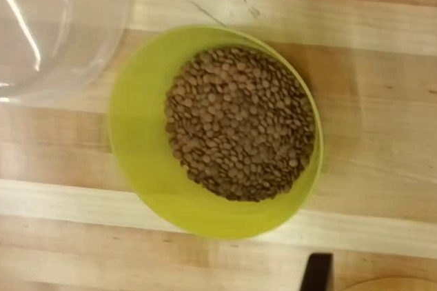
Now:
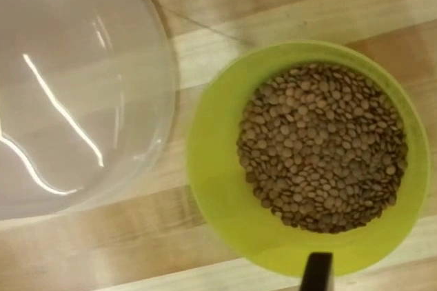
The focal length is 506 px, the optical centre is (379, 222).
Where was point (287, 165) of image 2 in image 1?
[205, 128]
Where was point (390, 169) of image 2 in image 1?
[292, 162]
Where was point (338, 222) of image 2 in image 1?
[236, 191]
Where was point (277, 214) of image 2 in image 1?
[184, 166]
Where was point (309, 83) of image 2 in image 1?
[245, 66]
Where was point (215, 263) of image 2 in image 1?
[118, 190]
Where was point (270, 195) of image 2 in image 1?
[183, 149]
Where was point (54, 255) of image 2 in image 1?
out of view
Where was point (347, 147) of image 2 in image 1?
[262, 131]
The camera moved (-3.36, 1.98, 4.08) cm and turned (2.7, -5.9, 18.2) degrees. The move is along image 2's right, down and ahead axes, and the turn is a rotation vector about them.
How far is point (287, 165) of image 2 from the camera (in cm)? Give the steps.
In image 1: (205, 128)
Lens distortion: small
Without the rotation = (205, 128) rotated by (-2.7, 5.9, -18.2) degrees = (245, 203)
Disparity in x = 245 - 287 = -42 px
Pixels from centre = 245 - 379 = -134 px
Depth = (focal length * move right - pixels from centre * move ahead) / disparity = (506 * (-3.36) - (-134) * 4.08) / (-42) = (-1700.16 - (-546.72)) / (-42) = -1153.44 / (-42) = 27.5 cm
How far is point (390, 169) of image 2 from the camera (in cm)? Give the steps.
In image 1: (292, 162)
Lens distortion: small
Without the rotation = (292, 162) rotated by (-2.7, 5.9, -18.2) degrees = (334, 208)
Disparity in x = 334 - 390 = -56 px
Pixels from centre = 334 - 379 = -45 px
Depth = (focal length * move right - pixels from centre * move ahead) / disparity = (506 * (-3.36) - (-45) * 4.08) / (-56) = (-1700.16 - (-183.6)) / (-56) = -1516.56 / (-56) = 27.1 cm
